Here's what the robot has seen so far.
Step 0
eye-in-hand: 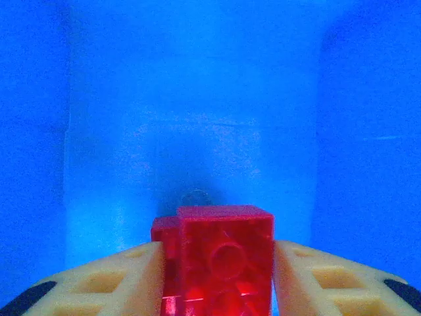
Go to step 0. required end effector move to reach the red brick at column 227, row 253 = Right 0.1 inches, up 0.3 inches and back 0.3 inches
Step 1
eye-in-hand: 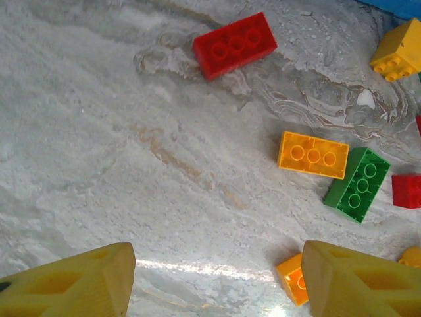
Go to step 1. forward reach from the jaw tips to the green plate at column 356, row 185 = 5.3 inches
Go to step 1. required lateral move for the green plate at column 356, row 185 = Right
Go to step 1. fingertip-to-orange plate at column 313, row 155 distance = 6.5 inches
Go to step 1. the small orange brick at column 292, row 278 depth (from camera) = 8.8 inches
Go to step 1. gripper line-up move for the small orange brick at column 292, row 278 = Right 2.6 inches and down 4.7 inches
